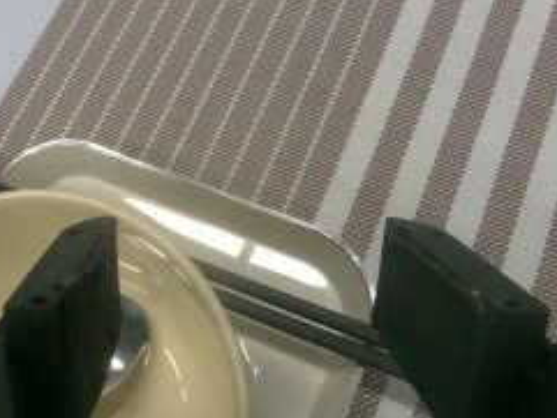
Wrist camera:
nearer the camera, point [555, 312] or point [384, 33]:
point [555, 312]
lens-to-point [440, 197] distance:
20 cm
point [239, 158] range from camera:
21 cm
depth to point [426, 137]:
21 cm
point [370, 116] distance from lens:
21 cm
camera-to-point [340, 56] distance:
22 cm
